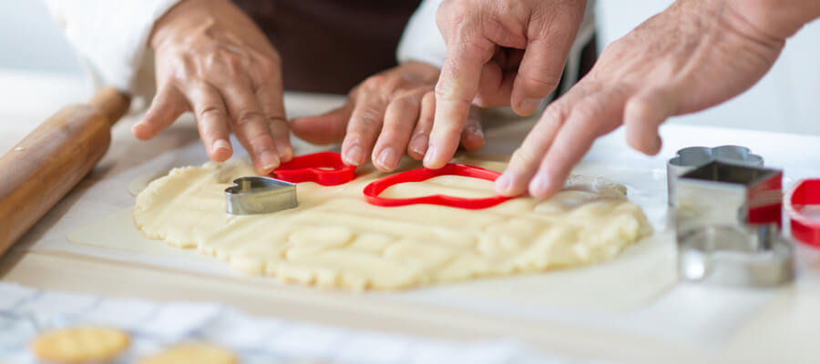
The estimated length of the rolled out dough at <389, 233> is 32 cm.
